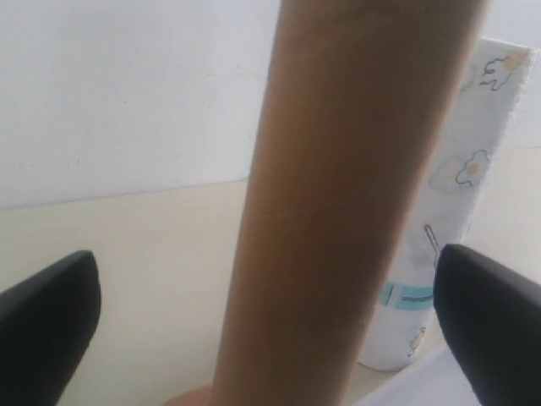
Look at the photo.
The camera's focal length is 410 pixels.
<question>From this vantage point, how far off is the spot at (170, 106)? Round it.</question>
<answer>0.49 m</answer>
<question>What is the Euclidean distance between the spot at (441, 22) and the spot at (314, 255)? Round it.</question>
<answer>0.06 m</answer>
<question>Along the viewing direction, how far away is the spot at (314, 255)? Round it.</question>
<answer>0.11 m</answer>
